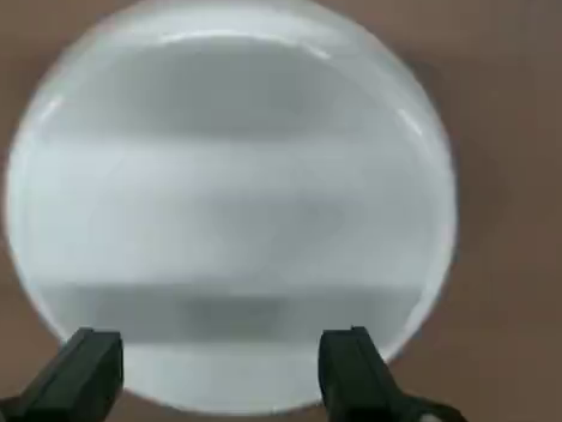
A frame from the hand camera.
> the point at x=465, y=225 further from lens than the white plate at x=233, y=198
yes
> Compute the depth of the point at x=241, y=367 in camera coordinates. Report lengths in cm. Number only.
19.0
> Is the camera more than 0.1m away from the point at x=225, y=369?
yes
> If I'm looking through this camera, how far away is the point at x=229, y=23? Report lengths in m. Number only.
0.143
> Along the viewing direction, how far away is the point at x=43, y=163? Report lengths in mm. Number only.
157
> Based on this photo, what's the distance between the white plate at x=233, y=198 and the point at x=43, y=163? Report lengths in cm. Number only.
6.8
